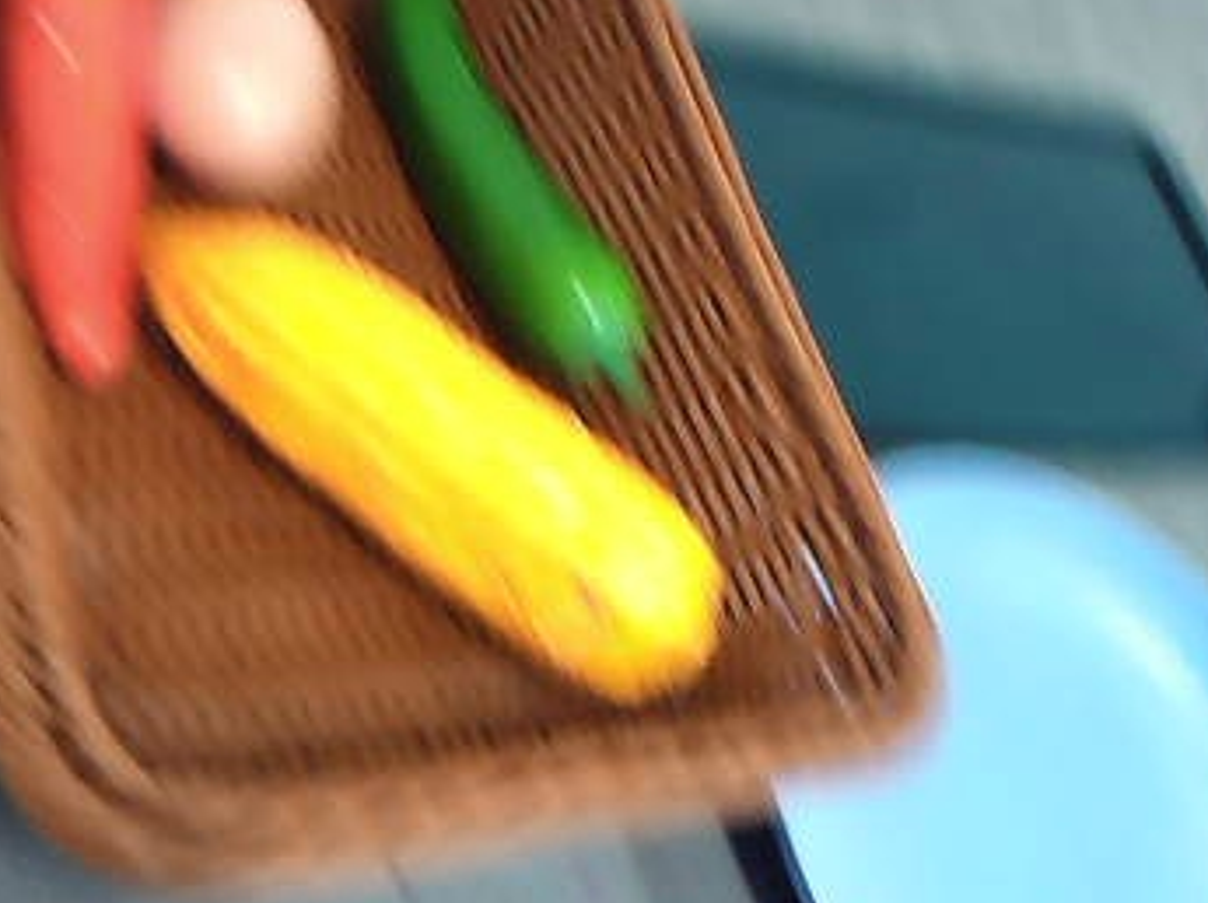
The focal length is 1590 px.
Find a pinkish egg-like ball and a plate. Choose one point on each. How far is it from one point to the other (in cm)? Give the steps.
Pinkish egg-like ball: at (243, 64), depth ~ 35.3 cm
Plate: at (1118, 852), depth ~ 44.3 cm
Offset in the image plane ~ 28.9 cm
Depth offset = 44.3 - 35.3 = 9.0 cm
Distance = sqrt(offset in the image plane**2 + depth offset**2) = sqrt(28.9**2 + 9.0**2) = 30.3 cm
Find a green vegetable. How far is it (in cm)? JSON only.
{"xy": [505, 187], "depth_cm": 38.9}
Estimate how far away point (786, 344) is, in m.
0.373
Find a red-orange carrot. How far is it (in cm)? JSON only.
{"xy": [68, 47], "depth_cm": 33.3}
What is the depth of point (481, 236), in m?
0.387
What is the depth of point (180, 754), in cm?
30.7
